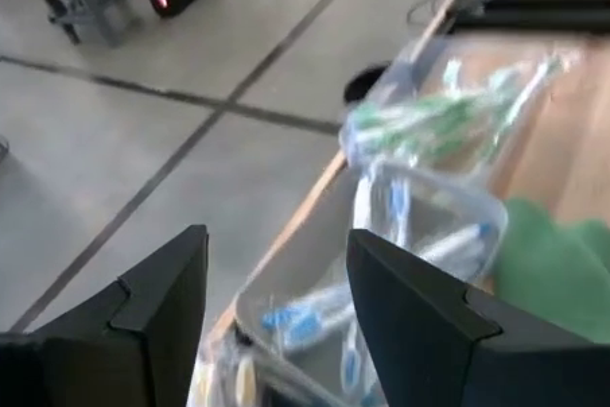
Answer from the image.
**Question:** How far forward until the jaws are level with the green cloth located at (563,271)? Answer in a sentence.
**Answer:** The green cloth lies ahead of the gripper tips, along the gripper axis, by 0.196 m.

**Question:** Is the gripper to the left of the green cloth in the image?
**Answer:** yes

**Question:** tell me up or down in the wrist image to point at the green cloth
Answer in a sentence.
**Answer:** Judging by the wrist camera, the tool tip reaches alignment with the green cloth by moving down.

